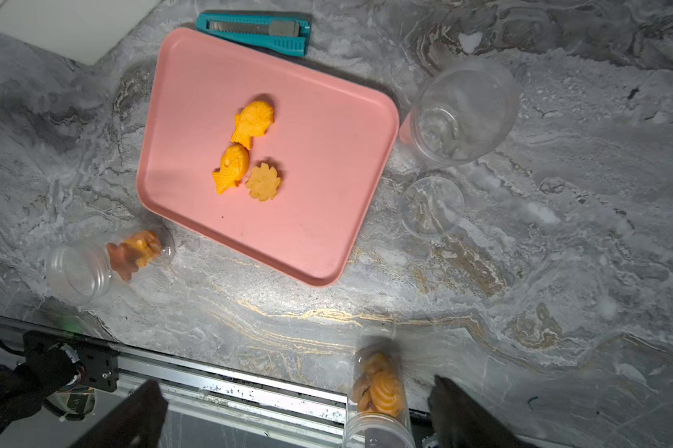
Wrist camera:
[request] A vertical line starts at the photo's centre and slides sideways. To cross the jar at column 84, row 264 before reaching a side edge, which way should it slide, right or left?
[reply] left
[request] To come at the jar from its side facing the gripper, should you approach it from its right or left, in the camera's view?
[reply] right
